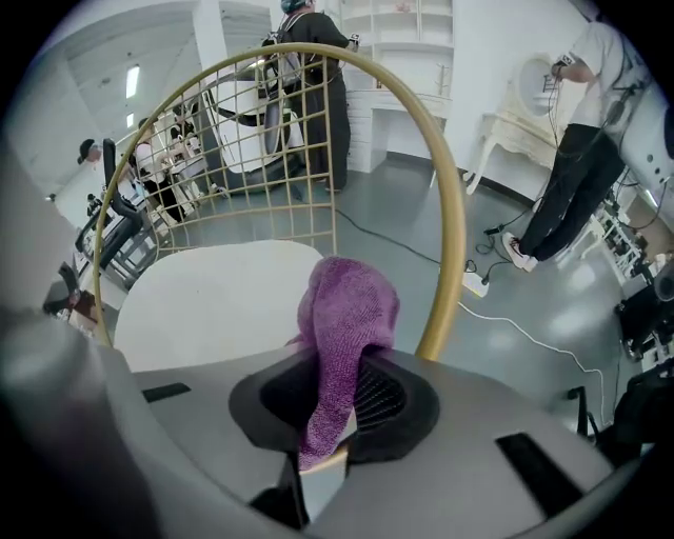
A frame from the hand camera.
**How far from the camera would you say the cloth at (348,316) is? (in millimeters)**
88 mm.

**Let me know the depth of the point at (260,291). (in millimeters)**
185 mm.

**depth from camera for the point at (395,194)
(in millimeters)**
1164 mm.

**Find the distance between the point at (402,193) and the camera. (in millimeters)**
1173 mm.

**Not the pixel distance, the real one: how far is the cloth at (348,316) from the point at (260,291)? (in millimeters)**
140 mm.

**Does the camera see the point at (228,281) at a greater distance than the point at (429,188)? (Y/N)**
N.

